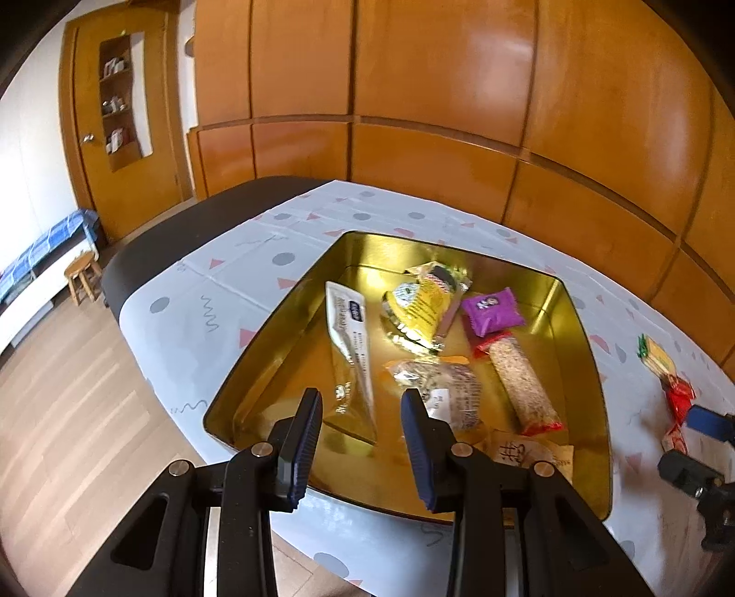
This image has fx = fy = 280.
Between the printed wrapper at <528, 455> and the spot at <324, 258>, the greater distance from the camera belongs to the spot at <324, 258>.
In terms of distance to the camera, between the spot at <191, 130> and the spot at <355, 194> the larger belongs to the spot at <191, 130>.
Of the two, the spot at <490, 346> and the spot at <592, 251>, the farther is the spot at <592, 251>.
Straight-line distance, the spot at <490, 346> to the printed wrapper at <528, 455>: 11.3 centimeters.
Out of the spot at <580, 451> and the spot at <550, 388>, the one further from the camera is the spot at <550, 388>.
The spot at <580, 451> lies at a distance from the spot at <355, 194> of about 57.0 centimeters.
